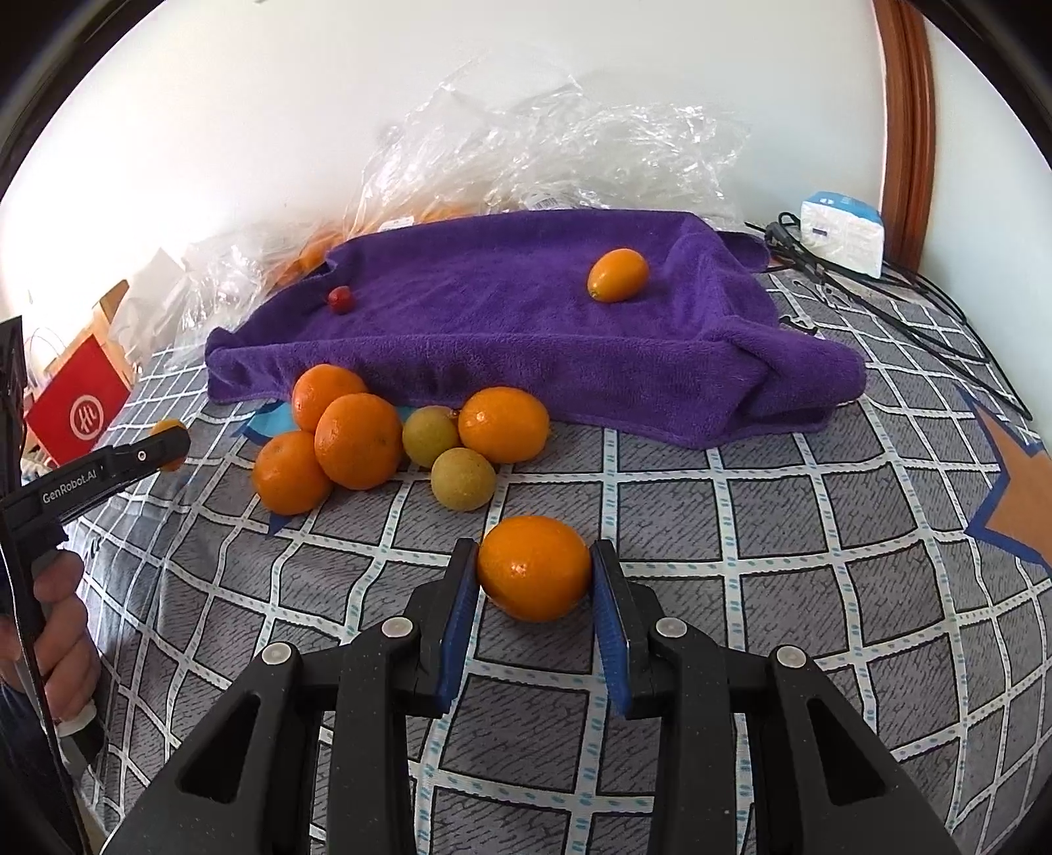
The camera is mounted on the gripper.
Quick check: the oval orange fruit located at <502, 423> wider than 3 inches?
Answer:
no
What distance is there between the small red fruit located at <341, 301> and the oval orange fruit located at <502, 423>? A rough figure will do. Spell it out.
Answer:
nine inches
What is the true 3D distance from the purple towel located at <465, 307> to the small orange fruit located at <534, 565>? A rough figure will do. Spell it out.
Answer:
eight inches
